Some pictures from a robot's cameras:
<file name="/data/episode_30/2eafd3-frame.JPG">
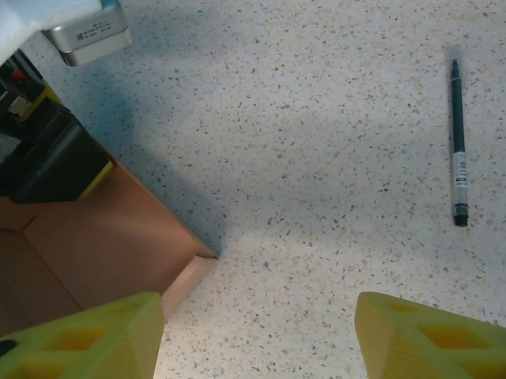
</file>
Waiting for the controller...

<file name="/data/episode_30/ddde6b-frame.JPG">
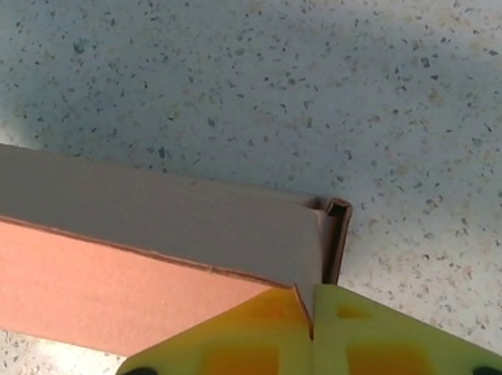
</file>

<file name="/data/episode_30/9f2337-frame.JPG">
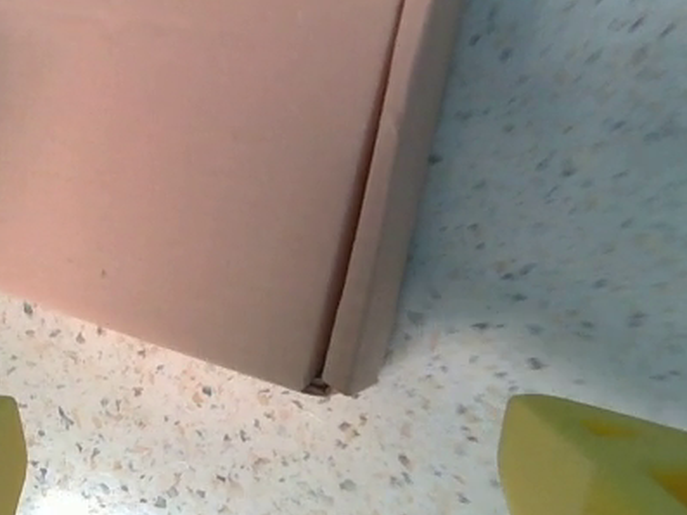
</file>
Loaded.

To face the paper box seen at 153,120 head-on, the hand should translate 2.3 centimetres left and 1.7 centimetres up.
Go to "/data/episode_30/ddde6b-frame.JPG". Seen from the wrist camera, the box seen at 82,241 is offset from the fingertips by 4.5 centimetres left.
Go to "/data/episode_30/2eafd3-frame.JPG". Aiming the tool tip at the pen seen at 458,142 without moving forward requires 14.5 centimetres right and 0.7 centimetres up.
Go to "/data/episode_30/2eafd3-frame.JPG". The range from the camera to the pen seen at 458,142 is 22.2 centimetres.
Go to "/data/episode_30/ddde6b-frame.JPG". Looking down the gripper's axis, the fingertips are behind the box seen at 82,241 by 1.0 centimetres.
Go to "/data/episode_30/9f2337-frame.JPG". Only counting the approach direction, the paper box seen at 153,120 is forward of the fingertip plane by 7.2 centimetres.
